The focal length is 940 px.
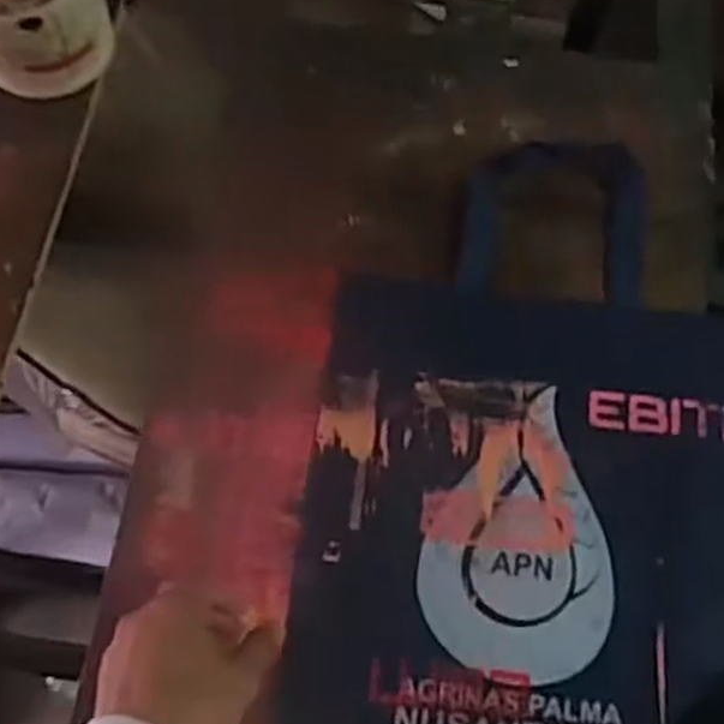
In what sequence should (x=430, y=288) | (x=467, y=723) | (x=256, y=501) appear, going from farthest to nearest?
(x=430, y=288) → (x=256, y=501) → (x=467, y=723)

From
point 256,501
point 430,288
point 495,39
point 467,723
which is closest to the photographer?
point 467,723

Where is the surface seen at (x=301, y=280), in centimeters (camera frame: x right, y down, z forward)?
(-4.5, -6.1, 70.8)

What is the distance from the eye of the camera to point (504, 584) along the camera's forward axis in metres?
0.622

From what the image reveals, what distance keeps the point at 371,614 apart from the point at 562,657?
4.94 inches

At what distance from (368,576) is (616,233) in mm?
327

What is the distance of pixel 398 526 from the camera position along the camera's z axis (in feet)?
2.080

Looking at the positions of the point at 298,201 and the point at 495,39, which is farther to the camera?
the point at 495,39

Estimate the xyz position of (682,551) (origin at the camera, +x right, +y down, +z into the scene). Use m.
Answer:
(0.219, 0.129, 0.638)

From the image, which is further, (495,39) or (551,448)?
(495,39)

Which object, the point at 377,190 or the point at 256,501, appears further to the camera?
the point at 377,190

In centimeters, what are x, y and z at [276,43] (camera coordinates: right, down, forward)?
(-7.1, -26.8, 79.1)

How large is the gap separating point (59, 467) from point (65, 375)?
0.167m

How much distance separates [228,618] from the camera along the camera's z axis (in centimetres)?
59.5

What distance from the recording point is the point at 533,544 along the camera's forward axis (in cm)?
63.2

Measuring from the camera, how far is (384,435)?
66.1 centimetres

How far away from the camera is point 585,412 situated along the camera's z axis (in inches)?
26.60

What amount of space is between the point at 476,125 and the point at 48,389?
0.734 metres

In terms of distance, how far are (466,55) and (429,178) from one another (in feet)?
0.455

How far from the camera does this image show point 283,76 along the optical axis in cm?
78.4

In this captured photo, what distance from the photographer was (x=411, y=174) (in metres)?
0.764

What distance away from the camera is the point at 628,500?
25.48 inches

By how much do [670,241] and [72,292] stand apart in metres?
0.835
